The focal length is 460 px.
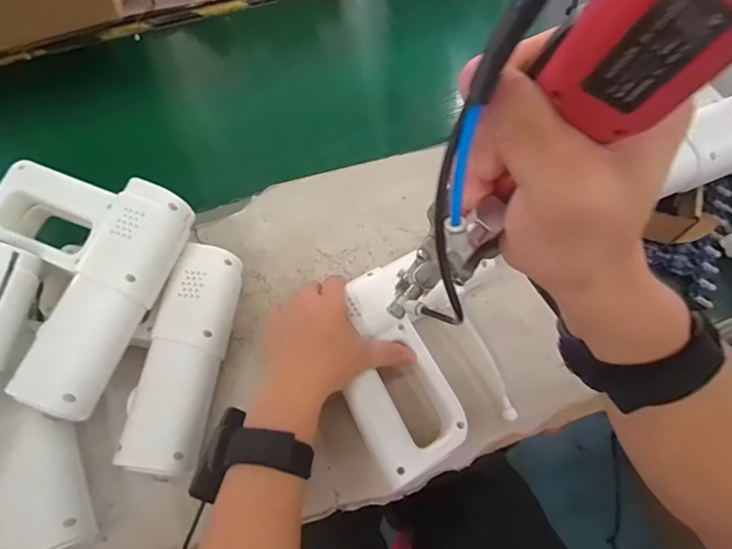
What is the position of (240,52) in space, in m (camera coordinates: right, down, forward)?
(-0.229, -0.405, 0.822)

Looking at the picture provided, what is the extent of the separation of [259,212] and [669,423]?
0.43 m

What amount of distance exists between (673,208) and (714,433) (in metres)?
0.35

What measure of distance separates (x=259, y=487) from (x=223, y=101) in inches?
28.90

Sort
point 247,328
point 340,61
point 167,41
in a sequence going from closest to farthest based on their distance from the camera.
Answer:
point 247,328 < point 167,41 < point 340,61

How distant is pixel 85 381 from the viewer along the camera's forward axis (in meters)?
0.39

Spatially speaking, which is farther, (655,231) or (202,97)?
(202,97)

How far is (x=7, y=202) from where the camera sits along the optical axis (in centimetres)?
43.9

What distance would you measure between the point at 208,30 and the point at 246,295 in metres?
0.56

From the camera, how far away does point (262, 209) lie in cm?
54.2

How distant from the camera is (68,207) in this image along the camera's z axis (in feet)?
1.43

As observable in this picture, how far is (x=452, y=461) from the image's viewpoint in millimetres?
437

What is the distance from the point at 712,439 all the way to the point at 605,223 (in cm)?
17.3

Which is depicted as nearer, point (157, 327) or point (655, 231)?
point (157, 327)

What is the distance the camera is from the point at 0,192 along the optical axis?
1.433 feet

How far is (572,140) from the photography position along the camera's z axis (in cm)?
15.2

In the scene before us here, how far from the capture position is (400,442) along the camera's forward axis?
1.303 feet

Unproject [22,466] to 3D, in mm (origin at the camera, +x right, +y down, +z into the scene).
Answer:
(-295, 164, 392)

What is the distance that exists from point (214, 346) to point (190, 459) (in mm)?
98

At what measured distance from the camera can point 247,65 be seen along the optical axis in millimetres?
836

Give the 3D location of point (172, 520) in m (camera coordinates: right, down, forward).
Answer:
(-0.171, 0.216, 0.408)

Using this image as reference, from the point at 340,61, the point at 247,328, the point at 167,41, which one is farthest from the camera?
the point at 340,61

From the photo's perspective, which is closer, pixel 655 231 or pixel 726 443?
pixel 726 443
